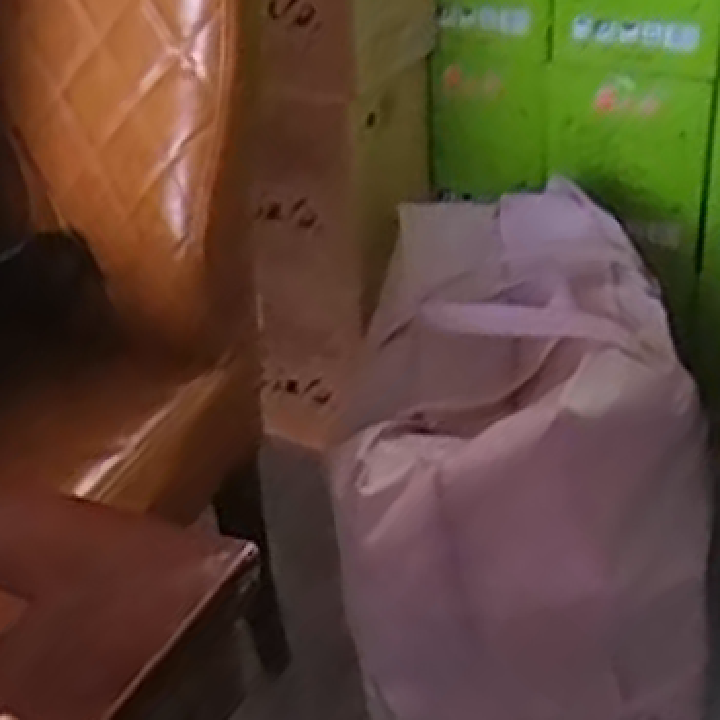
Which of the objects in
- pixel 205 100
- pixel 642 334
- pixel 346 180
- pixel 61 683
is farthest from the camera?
pixel 346 180

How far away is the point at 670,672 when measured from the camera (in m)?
1.315

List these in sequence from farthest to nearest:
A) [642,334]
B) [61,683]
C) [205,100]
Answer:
[642,334], [205,100], [61,683]

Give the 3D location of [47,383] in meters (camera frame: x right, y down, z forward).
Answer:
(-0.268, 0.020, 1.142)

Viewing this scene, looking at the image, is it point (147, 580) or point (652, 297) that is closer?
point (147, 580)

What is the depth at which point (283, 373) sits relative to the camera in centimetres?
184.3

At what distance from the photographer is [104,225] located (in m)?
1.200

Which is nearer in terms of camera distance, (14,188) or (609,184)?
(14,188)

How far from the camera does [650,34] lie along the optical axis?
1633 mm

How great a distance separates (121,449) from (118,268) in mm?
175

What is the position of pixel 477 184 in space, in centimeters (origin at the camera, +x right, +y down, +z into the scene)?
(16.1, -24.2, 184.9)

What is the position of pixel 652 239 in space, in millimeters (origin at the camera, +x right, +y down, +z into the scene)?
(392, -162, 1798)

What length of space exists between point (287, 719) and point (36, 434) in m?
0.526

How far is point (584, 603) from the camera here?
1256 mm

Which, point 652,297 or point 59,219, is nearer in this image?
point 59,219

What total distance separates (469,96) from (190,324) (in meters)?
0.745

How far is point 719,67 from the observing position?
1.625m

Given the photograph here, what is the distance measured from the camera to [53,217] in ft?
4.054

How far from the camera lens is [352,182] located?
1697mm

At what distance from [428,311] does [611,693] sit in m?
0.432

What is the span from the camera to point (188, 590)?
0.548 meters

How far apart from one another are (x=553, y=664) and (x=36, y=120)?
0.701 meters

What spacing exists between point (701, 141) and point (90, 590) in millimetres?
1290
